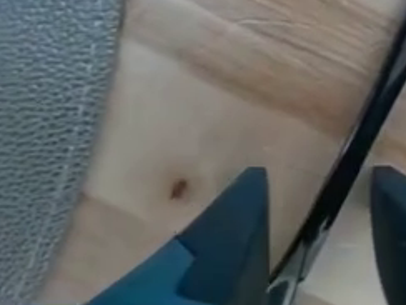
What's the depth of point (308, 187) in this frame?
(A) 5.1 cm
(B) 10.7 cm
(B)
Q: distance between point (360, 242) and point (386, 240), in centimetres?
1.3 cm
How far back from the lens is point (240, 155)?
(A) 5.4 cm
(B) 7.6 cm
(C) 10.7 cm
(C)
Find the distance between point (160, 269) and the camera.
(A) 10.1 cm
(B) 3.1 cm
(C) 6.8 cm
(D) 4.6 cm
(C)
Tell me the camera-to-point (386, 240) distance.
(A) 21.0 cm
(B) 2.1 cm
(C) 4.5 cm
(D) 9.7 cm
(D)
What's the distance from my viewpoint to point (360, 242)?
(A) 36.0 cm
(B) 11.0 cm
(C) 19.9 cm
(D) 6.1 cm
(B)
